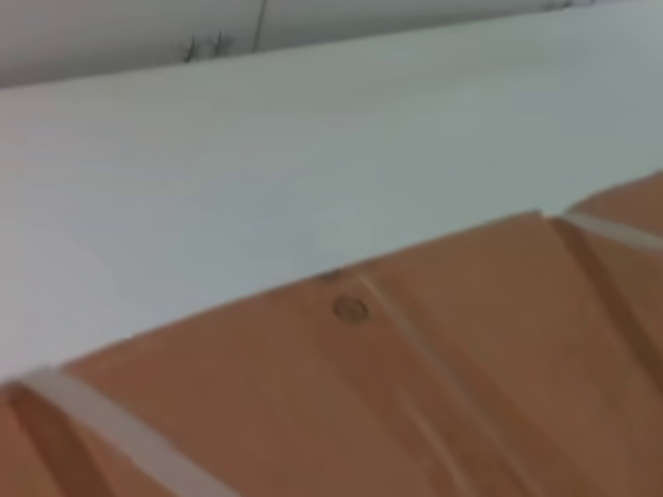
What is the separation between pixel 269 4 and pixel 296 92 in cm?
8.4

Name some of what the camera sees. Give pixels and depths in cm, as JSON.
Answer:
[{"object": "table", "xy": [232, 171], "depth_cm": 66.7}]

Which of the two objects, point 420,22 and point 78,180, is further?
point 420,22

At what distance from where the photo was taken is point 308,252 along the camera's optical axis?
1.983 ft

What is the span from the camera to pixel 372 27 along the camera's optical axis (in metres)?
0.897

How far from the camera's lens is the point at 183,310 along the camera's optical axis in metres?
0.545

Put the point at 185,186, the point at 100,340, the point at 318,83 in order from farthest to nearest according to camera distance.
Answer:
the point at 318,83
the point at 185,186
the point at 100,340

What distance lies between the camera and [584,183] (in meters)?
0.733

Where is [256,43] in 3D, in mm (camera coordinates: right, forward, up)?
(-61, 829, 167)

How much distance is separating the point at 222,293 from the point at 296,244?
0.068 m

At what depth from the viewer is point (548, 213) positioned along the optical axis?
0.687 metres

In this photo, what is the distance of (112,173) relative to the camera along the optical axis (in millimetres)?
641

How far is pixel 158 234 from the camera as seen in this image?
596mm

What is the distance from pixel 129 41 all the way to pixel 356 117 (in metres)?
0.175

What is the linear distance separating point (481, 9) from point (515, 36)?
1.72 inches

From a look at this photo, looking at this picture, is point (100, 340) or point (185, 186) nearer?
point (100, 340)

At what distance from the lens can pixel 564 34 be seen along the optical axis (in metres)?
0.975

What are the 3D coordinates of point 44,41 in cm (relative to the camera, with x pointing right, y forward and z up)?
(-19.8, 71.1, 14.3)
